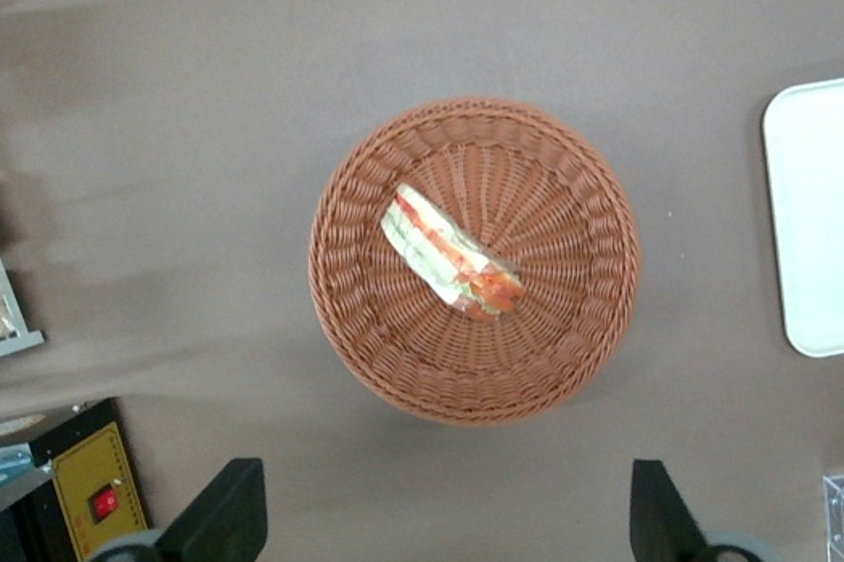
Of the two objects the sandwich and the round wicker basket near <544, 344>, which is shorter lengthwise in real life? the sandwich
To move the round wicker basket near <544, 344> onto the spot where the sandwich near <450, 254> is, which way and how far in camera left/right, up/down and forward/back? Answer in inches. 3.2 inches to the left, then 3.3 inches up, then 4.0 inches back
